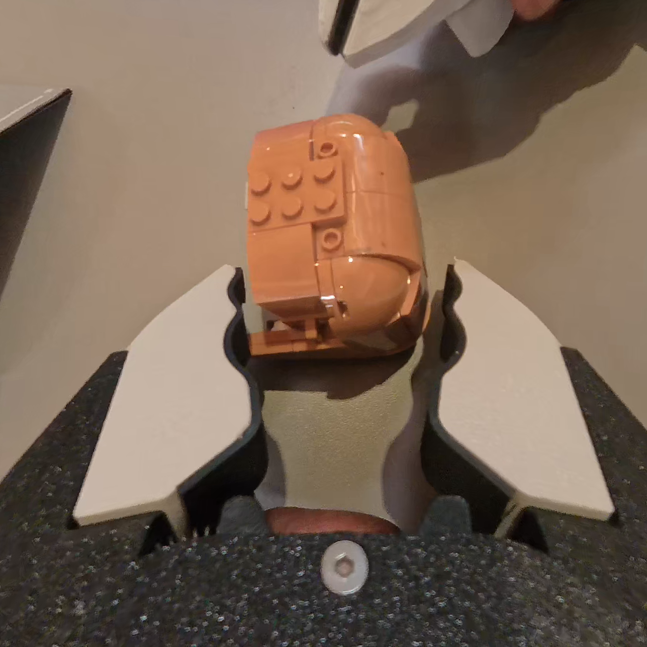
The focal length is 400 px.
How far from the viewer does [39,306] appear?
0.16 m

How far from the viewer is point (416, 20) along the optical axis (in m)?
0.10

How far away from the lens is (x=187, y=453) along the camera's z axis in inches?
2.79

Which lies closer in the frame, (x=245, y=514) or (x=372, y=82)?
(x=245, y=514)

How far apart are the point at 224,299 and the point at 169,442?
0.04 metres

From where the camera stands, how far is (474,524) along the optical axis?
7.2 centimetres

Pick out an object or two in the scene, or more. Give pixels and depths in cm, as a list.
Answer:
- grey tabletop [78,13]: 18.7 cm

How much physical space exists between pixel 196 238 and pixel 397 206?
3.72 inches

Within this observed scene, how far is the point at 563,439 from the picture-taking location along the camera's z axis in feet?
0.23

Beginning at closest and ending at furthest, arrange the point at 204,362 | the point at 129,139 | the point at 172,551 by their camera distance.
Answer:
the point at 172,551 → the point at 204,362 → the point at 129,139

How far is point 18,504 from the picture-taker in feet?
0.22

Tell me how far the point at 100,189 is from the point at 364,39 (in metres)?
0.12

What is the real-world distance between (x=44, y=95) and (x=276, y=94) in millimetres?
95

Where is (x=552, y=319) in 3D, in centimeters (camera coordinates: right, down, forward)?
(8.9, -0.3, 15.0)

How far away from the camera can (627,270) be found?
0.15 meters

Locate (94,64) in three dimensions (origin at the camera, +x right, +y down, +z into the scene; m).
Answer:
(-0.103, -0.119, 0.180)

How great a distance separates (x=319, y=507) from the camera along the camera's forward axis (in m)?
0.14

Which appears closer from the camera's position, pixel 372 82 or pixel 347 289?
pixel 347 289
